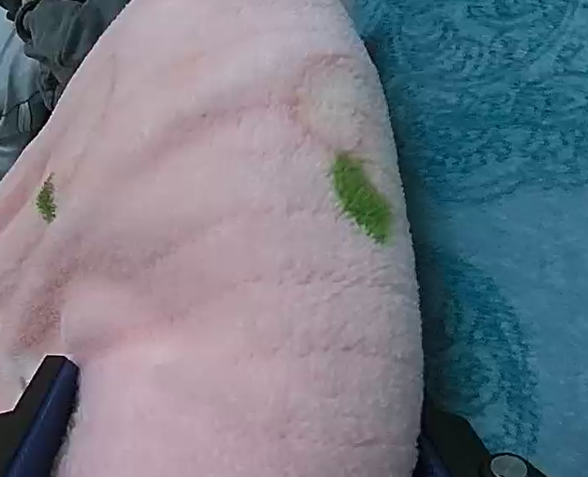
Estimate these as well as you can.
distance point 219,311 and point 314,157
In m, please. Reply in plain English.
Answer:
distance from point 219,311 to point 314,157 is roughly 0.033 m
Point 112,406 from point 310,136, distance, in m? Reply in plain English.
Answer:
distance from point 112,406 to point 310,136 is roughly 0.064 m
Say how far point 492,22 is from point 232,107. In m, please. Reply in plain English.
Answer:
The distance of point 492,22 from point 232,107 is about 0.085 m.
